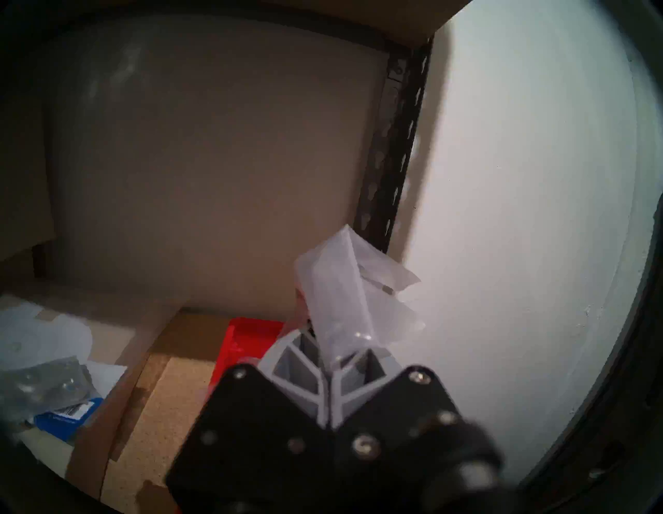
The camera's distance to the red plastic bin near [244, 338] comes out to 18cm.
